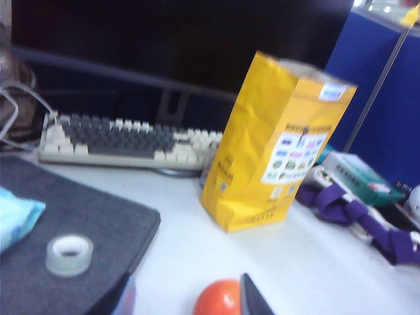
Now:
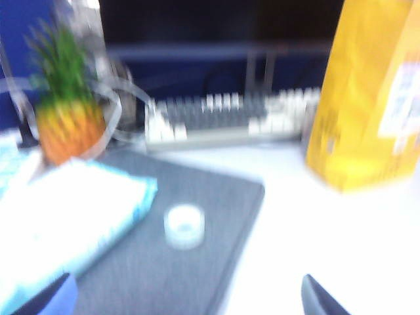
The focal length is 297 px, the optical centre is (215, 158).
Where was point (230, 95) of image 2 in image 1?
[141, 118]
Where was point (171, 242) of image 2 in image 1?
[52, 268]
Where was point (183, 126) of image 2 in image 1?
[86, 141]
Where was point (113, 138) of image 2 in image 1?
[1, 141]
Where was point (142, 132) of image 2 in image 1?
[37, 139]
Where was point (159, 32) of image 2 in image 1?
[76, 44]
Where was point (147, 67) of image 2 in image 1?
[56, 73]
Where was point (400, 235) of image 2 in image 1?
[268, 269]
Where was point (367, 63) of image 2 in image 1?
[260, 122]
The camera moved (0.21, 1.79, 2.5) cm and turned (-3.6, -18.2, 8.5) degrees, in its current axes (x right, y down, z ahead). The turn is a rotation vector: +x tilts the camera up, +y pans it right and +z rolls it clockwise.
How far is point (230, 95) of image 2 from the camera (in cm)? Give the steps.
Match in image 1: (141, 118)
Lens distortion: small
Corrected for the turn = (141, 118) rotated by (3.6, 18.2, -8.5) degrees = (230, 104)
Parallax in y = 104 - 95 = 9 px, too small to triangulate
Depth by eye ≈ 70.8 cm
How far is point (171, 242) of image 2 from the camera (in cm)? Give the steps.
Match in image 1: (52, 268)
Lens distortion: small
Corrected for the turn = (52, 268) rotated by (3.6, 18.2, -8.5) degrees = (175, 251)
Parallax in y = 251 - 242 = 9 px, too small to triangulate
Depth by eye ≈ 32.4 cm
